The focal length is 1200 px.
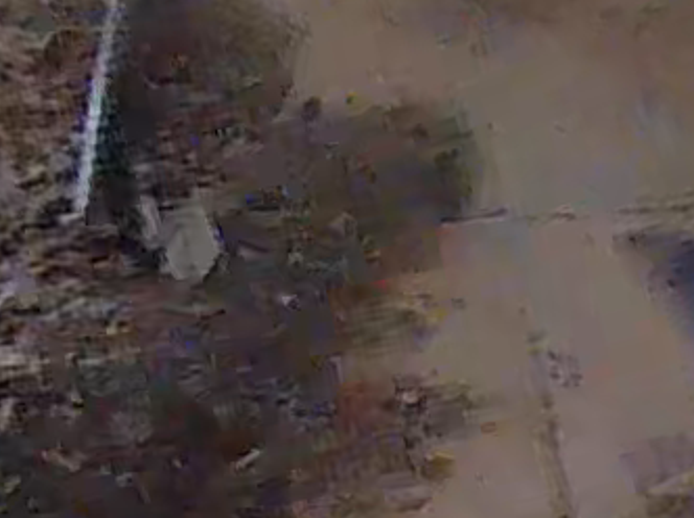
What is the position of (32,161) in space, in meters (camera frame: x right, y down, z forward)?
(-0.181, -0.056, 0.680)

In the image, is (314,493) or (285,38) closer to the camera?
(314,493)

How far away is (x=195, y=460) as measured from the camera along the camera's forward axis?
56.6 centimetres

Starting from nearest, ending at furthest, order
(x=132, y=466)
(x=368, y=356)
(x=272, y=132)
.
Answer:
(x=132, y=466) → (x=368, y=356) → (x=272, y=132)

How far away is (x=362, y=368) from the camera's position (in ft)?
2.005

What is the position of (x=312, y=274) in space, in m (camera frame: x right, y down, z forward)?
(-0.018, 0.008, 0.632)

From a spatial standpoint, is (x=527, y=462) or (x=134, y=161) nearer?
(x=527, y=462)

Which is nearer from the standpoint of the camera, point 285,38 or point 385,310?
point 385,310

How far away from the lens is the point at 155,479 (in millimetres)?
560

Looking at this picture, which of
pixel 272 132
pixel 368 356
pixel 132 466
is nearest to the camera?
pixel 132 466

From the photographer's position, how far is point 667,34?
2.498ft

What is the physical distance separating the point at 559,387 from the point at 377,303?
104mm

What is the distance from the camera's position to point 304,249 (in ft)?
2.096

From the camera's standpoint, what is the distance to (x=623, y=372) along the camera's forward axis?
2.075 feet

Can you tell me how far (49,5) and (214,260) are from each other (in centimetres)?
23.2

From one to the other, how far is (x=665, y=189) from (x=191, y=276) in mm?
278

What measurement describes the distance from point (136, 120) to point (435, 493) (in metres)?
0.269

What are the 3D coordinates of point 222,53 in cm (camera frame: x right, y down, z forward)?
(-7.4, -12.2, 71.3)

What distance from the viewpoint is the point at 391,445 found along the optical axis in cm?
59.0

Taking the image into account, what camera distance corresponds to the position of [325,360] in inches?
23.91

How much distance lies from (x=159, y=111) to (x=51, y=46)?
0.091 metres

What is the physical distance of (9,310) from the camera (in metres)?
0.593

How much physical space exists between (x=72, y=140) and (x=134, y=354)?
0.506 ft
